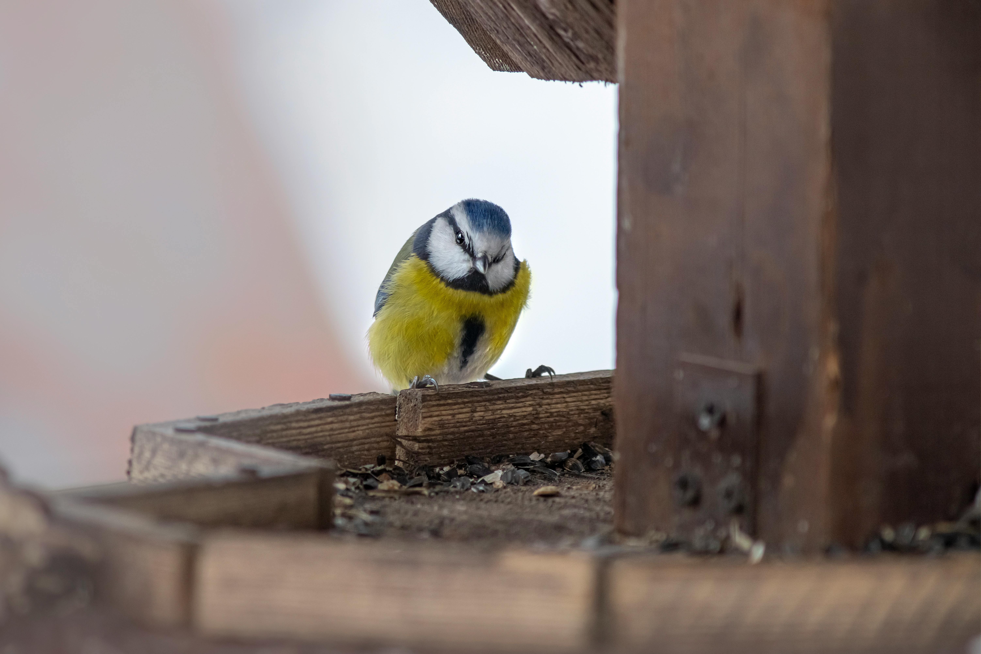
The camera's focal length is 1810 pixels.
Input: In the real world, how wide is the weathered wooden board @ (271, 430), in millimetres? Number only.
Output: 25
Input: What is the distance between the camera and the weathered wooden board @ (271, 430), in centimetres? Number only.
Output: 71.0
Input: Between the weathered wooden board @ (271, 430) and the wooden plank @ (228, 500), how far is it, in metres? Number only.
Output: 0.136
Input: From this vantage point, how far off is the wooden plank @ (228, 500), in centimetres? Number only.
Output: 57.5
